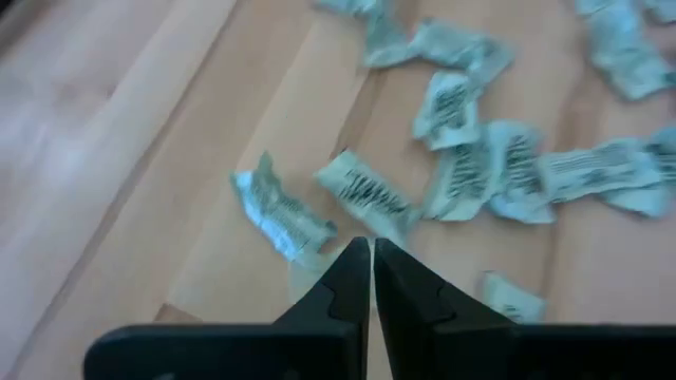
- Where along the depth axis is point [259, 212], counting from the camera?
- I'd estimate 16.0 centimeters.
- Tell me: point [113, 57] or point [128, 308], which is nearer the camera?
- It looks like point [128, 308] is nearer.
- Roughly how far is point [259, 212] from point [504, 163] in the actual scene?
- I get 12.3 centimeters.
- Estimate the camera's range to point [561, 190].
- 16.7 centimeters, roughly.
- I need to know if point [504, 163] is closer than 30 centimeters to the camera. (yes/no)
- yes
